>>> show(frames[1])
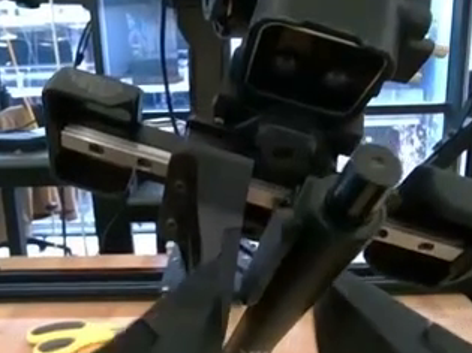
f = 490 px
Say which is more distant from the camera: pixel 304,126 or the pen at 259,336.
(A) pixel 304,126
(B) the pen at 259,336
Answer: A
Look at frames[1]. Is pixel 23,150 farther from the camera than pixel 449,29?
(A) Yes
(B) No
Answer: B
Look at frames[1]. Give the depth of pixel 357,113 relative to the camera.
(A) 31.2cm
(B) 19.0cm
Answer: B
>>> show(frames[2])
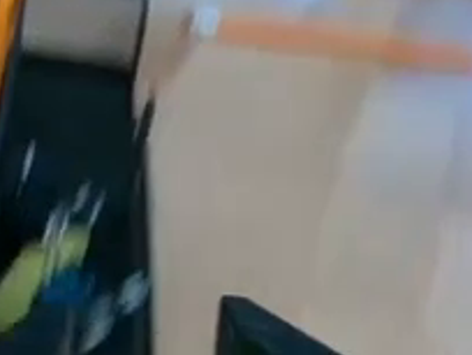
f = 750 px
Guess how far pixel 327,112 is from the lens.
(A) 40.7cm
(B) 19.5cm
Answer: A
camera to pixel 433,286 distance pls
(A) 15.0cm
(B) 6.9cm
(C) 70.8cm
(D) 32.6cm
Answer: D
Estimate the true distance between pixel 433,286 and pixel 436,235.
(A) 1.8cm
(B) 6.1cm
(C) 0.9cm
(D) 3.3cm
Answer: D
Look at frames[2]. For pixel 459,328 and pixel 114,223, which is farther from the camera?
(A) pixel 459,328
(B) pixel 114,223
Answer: A
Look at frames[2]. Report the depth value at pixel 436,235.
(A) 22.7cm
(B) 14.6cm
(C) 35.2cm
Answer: C
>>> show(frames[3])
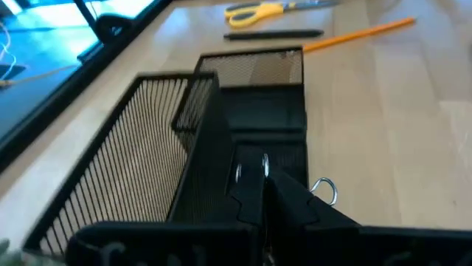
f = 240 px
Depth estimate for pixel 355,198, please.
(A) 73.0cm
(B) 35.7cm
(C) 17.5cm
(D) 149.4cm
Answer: C
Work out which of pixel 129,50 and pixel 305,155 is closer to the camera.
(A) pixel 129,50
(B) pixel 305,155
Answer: B
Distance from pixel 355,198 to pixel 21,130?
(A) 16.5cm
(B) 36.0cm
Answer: B
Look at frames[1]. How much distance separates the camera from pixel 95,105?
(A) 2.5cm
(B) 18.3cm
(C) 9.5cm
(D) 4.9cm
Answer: B
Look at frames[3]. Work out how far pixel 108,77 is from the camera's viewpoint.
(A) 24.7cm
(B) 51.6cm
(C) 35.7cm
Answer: C
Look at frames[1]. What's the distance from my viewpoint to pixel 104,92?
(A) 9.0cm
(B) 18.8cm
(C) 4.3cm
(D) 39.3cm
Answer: B
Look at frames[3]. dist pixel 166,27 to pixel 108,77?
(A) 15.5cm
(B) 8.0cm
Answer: A
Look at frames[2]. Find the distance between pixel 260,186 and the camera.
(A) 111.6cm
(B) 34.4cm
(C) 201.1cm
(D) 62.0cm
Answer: B
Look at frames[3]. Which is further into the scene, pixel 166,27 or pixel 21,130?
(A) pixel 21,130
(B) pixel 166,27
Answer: B
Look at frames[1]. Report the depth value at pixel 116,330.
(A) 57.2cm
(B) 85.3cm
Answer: A
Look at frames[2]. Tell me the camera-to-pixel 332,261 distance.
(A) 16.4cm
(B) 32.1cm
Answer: B
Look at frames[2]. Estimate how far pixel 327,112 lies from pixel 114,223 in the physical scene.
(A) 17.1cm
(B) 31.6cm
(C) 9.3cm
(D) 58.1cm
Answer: A
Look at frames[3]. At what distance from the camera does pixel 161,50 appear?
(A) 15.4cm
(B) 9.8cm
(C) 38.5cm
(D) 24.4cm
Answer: C
